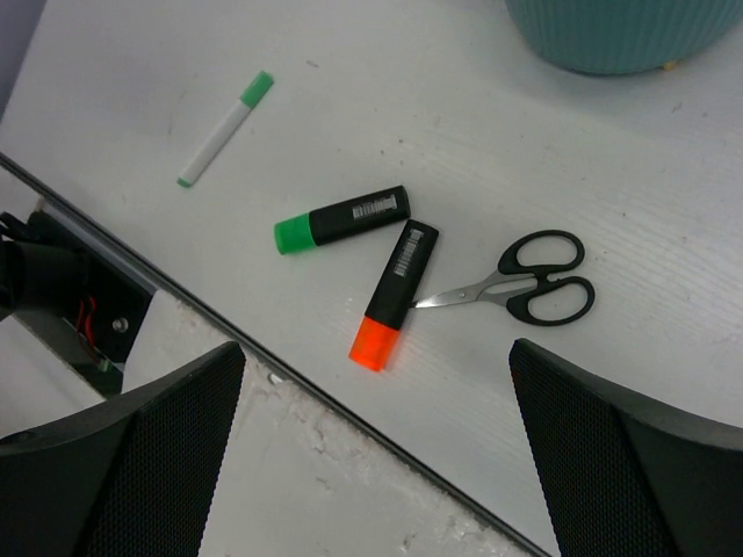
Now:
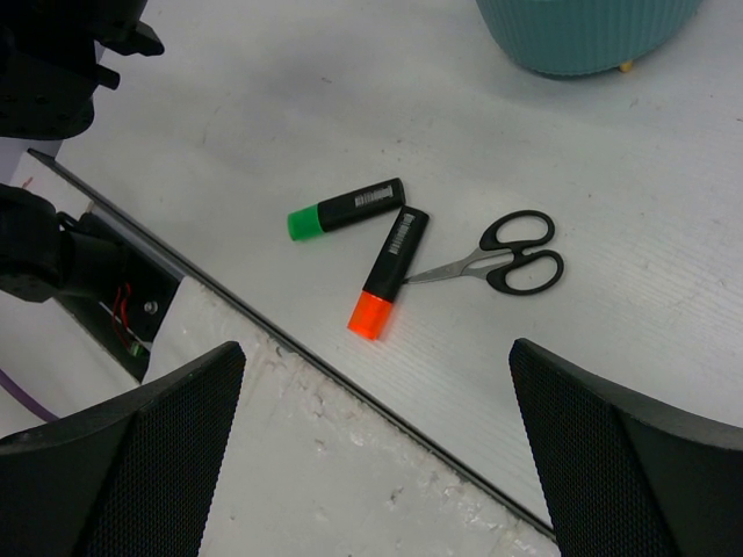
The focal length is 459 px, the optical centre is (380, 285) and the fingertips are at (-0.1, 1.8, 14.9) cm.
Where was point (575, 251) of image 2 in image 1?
[607, 278]
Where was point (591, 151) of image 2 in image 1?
[626, 163]
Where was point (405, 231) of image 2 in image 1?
[413, 250]
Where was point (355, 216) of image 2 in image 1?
[353, 229]
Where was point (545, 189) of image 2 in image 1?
[572, 205]
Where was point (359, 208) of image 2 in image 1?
[357, 220]
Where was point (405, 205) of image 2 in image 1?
[411, 219]
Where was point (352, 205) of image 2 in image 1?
[349, 217]
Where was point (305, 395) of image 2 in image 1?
[304, 428]
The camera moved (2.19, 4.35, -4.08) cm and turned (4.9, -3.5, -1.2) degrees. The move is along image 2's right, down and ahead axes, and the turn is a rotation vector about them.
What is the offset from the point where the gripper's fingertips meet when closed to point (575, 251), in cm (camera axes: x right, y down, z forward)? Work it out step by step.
Match in image 1: (607, 278)
Lens distortion: small
Corrected for the turn = (607, 278) rotated by (-4.9, 3.5, 1.2) degrees = (643, 323)
Disparity in y = 323 - 251 = 72 px
Pixels from centre = 323 - 285 = 38 px
Depth = (focal length * move down - pixels from centre * move ahead) / disparity = (459 * 4.35 - 38 * (-4.08)) / 72 = (1996.65 - (-155.04)) / 72 = 2151.69 / 72 = 29.9 cm
Right of the camera = (x - centre x) * depth / focal length = (575 - 380) * 29.9 / 459 = 12.7 cm
Down from the camera = (y - centre y) * depth / focal length = (251 - 285) * 29.9 / 459 = -2.2 cm
From the fingertips = (right, down, depth) - fingertips = (12.7, -2.2, 29.9) - (-0.1, 1.8, 14.9) = (12.8, -4.0, 15.0) cm
Is that point where the fingertips would close? no
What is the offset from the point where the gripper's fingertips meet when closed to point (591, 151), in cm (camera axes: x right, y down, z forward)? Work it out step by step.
Match in image 1: (626, 163)
Lens distortion: small
Corrected for the turn = (626, 163) rotated by (-4.9, 3.5, 1.2) degrees = (660, 206)
Disparity in x = 660 - 591 = 69 px
Pixels from centre = 660 - 380 = 280 px
Depth = (focal length * move right - pixels from centre * move ahead) / disparity = (459 * 2.19 - 280 * (-4.08)) / 69 = (1005.21 - (-1142.4)) / 69 = 2147.61 / 69 = 31.1 cm
Right of the camera ≈ 14.5 cm
Down from the camera ≈ -9.2 cm
From the fingertips = (right, down, depth) - fingertips = (14.5, -9.2, 31.1) - (-0.1, 1.8, 14.9) = (14.6, -11.0, 16.2) cm
Is that point where the fingertips would close? no
